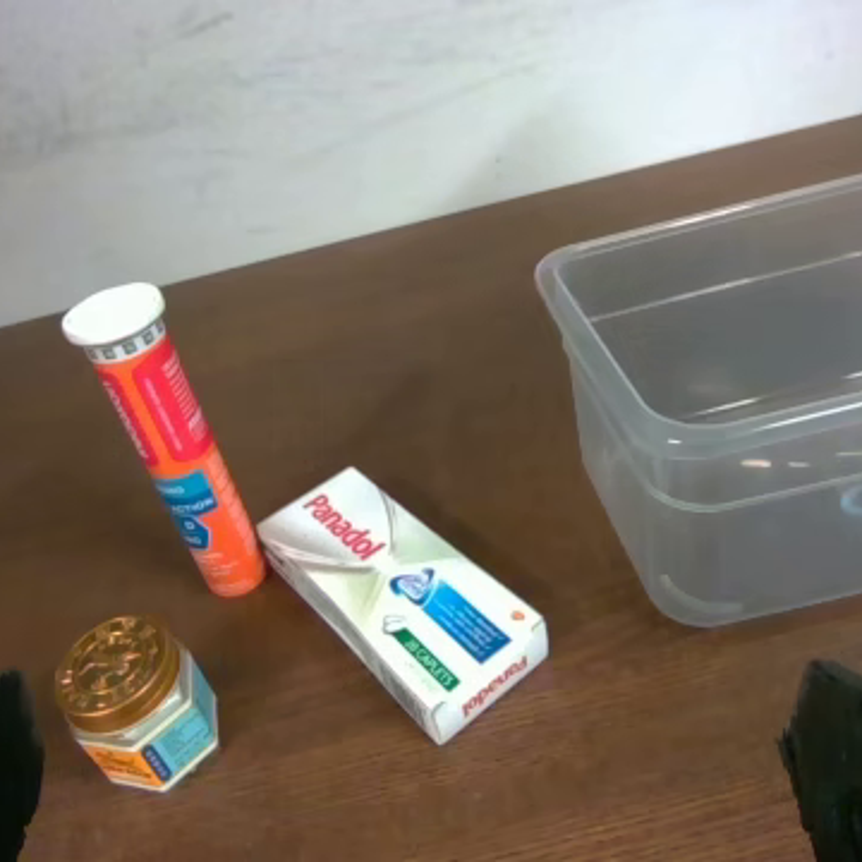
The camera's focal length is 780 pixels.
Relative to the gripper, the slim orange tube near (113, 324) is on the left.
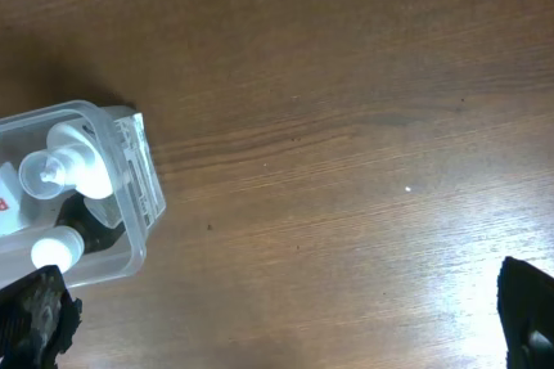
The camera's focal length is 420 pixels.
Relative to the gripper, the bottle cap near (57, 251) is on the left.
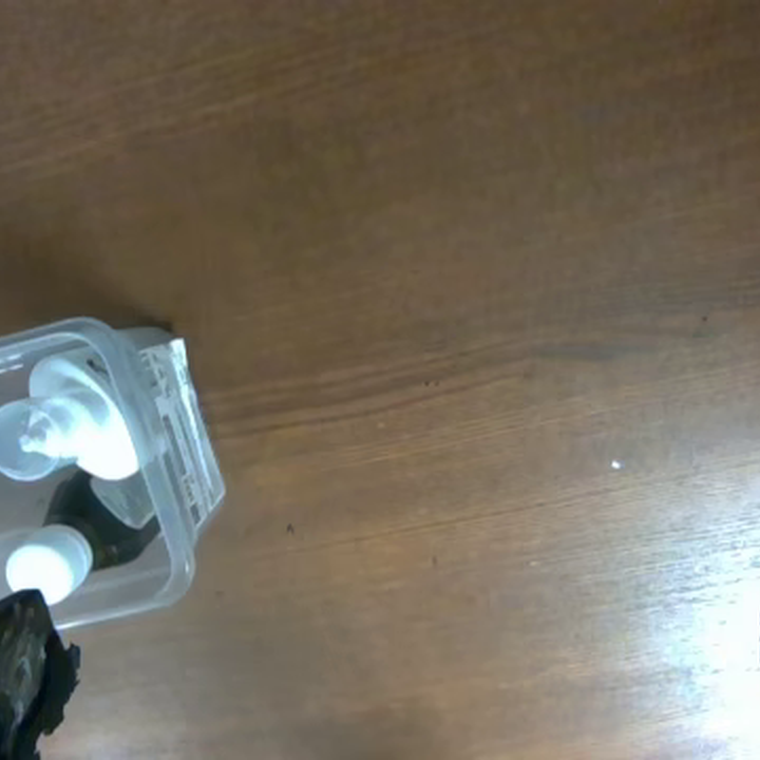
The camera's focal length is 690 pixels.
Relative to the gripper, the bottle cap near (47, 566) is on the left.
